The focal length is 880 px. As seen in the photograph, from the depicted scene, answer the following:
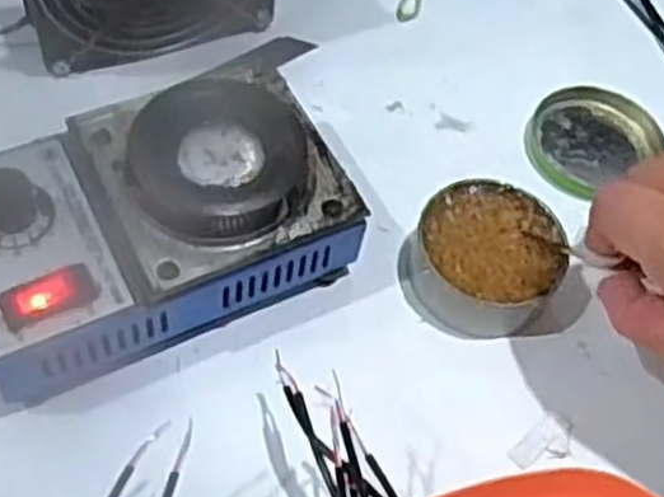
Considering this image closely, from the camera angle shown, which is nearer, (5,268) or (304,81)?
(5,268)

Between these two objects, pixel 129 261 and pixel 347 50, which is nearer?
pixel 129 261

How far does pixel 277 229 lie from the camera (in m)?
0.341

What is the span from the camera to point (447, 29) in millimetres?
476

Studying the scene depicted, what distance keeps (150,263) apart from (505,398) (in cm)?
15.3

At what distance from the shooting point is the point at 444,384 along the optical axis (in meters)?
0.363

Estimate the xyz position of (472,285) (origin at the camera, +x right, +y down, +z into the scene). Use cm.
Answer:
(5.7, 1.5, 36.0)

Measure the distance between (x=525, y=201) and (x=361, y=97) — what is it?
10.6 centimetres

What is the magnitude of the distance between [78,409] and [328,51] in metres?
0.222

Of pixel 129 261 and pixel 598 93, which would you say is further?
pixel 598 93

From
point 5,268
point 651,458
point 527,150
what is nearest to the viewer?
point 5,268

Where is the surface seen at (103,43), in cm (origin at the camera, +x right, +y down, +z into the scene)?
(-11.1, -10.0, 42.1)

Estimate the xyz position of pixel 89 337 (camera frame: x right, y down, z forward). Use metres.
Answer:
(-0.088, 0.032, 0.321)

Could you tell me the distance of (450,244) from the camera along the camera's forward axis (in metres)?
0.373

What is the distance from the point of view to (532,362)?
0.374 m

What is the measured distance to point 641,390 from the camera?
0.370 m

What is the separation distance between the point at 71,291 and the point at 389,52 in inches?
8.77

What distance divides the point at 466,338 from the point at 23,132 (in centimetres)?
22.4

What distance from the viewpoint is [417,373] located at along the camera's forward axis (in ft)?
1.192

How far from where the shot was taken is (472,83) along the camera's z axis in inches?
17.87

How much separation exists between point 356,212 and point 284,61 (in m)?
0.130

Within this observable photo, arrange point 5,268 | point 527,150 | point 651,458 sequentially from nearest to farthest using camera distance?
point 5,268 → point 651,458 → point 527,150

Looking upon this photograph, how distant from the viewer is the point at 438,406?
14.07 inches
